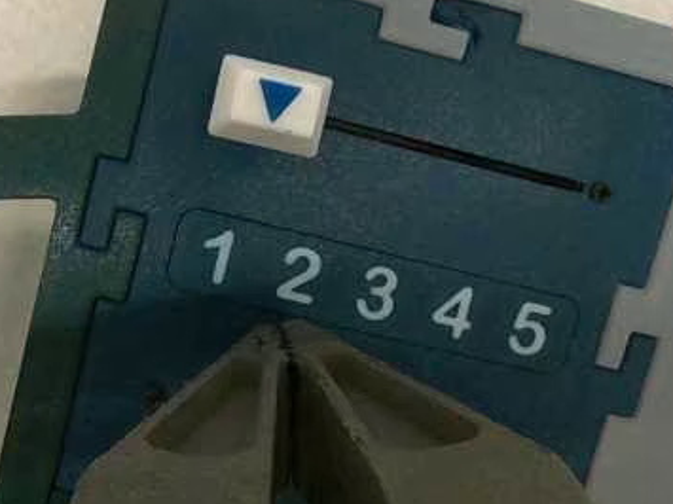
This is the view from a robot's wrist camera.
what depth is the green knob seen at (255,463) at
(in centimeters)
I can't answer that: there isn't a green knob in the photo.

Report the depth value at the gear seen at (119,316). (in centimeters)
The camera can't see the gear from here.

